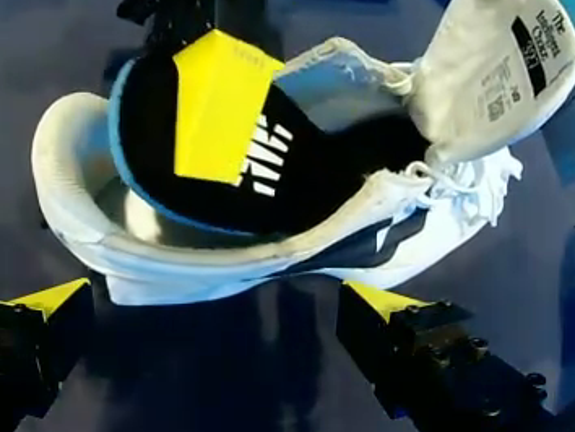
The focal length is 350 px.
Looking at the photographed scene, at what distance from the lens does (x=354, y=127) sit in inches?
6.13

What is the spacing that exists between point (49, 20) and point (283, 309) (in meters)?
0.309

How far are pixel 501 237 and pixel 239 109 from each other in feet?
0.875

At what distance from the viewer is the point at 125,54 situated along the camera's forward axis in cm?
22.4

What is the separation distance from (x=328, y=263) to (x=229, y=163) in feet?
0.259

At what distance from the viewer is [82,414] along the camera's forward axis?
0.151m

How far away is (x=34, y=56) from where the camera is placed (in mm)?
203

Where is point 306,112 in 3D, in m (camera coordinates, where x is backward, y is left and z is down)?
(-0.148, -0.009, -0.045)

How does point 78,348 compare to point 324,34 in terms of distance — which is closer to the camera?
point 78,348

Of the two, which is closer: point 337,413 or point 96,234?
point 96,234

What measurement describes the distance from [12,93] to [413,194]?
0.915 ft

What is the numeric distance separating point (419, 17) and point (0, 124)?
16.82 inches

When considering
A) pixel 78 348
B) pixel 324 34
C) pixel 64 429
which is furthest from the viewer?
pixel 324 34

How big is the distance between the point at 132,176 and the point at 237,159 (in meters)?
0.030

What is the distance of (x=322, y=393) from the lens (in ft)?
0.626

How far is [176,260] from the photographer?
0.112 meters

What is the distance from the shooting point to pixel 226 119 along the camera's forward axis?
0.087m

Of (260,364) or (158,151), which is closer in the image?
(158,151)

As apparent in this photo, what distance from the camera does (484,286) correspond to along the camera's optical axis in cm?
24.0

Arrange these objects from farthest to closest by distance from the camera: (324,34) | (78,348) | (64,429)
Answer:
(324,34) → (64,429) → (78,348)

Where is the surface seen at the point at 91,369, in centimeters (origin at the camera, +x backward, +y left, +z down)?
(-16.1, 10.5, 9.4)

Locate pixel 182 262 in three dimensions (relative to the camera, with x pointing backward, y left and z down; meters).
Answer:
(-0.112, 0.035, 0.016)

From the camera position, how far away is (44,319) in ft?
0.209
